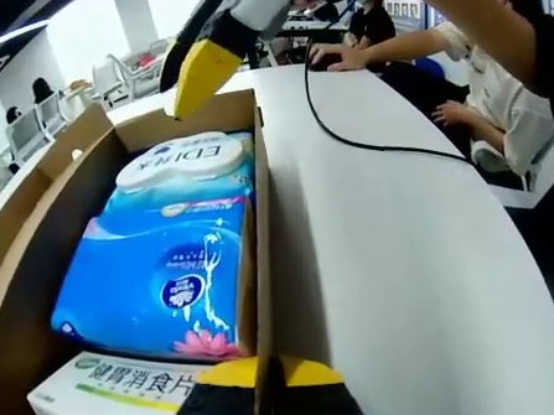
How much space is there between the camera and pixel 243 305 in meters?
0.117

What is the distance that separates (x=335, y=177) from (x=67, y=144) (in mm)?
323

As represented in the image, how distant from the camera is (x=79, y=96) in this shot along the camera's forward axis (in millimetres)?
2880

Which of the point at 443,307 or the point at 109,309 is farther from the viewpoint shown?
the point at 443,307

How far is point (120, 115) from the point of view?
1.892 feet

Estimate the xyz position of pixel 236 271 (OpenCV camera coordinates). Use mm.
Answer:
(-20, 32, 125)

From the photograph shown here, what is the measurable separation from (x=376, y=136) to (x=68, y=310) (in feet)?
1.212

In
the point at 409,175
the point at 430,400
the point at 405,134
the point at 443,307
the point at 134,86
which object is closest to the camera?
the point at 430,400

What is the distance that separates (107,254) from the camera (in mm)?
142

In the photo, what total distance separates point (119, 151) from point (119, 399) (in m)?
0.238

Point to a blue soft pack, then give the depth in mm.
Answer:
(165, 284), 123 mm

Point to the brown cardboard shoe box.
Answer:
[4, 290]

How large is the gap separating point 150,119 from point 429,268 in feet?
0.951

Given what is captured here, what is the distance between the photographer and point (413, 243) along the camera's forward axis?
7.66 inches

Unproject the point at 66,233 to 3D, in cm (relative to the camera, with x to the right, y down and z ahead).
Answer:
(-16.3, 1.4, 15.4)

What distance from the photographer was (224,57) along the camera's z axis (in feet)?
0.410

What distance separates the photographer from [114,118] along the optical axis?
22.88 inches

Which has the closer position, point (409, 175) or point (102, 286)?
point (102, 286)

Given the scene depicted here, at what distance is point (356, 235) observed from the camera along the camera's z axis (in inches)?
8.13

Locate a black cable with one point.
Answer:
(369, 146)
